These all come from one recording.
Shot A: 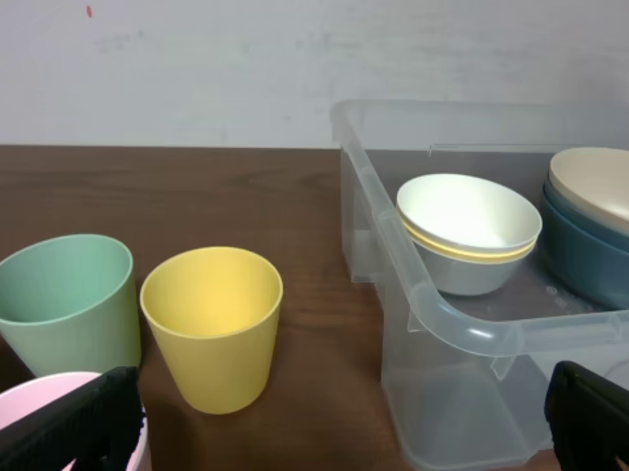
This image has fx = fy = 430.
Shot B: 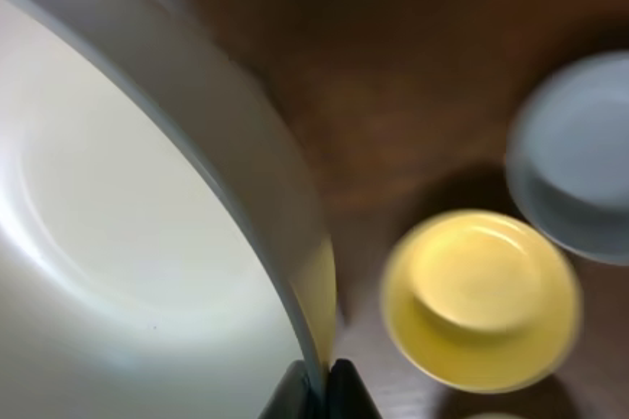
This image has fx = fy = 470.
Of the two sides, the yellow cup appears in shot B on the right.
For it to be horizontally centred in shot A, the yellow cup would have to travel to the right.
